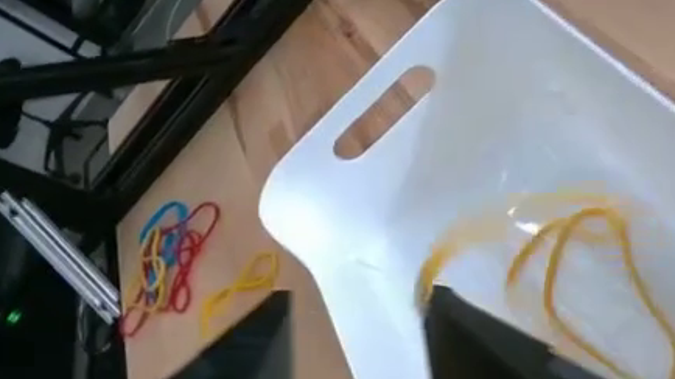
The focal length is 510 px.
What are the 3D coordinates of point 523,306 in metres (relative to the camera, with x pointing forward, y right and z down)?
(0.217, 0.080, 0.051)

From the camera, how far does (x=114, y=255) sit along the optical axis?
50.4 centimetres

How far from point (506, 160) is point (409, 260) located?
0.068m

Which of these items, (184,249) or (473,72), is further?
(184,249)

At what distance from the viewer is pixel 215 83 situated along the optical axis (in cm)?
45.5

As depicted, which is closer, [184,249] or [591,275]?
[591,275]

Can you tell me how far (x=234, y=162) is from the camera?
0.419m

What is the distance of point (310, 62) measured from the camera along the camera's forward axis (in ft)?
1.309

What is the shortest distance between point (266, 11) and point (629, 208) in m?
0.328

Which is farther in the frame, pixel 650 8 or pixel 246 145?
pixel 246 145

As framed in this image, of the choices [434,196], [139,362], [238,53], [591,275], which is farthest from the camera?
[238,53]

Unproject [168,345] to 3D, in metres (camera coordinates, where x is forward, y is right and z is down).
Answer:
(0.381, -0.132, 0.122)

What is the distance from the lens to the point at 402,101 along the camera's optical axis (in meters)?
0.240

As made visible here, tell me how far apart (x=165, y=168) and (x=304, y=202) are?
0.299 meters

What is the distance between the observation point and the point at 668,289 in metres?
0.187

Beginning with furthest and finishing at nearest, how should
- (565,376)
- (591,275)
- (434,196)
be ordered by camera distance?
(434,196)
(591,275)
(565,376)

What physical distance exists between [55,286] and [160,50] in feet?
1.115

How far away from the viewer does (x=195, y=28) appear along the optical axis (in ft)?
1.868

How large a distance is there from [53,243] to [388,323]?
1.155ft

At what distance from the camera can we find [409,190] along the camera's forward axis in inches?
10.41

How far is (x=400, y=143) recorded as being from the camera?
24.8 cm

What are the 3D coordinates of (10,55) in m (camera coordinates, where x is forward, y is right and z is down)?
(2.740, -1.798, -0.738)

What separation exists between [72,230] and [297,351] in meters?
0.327
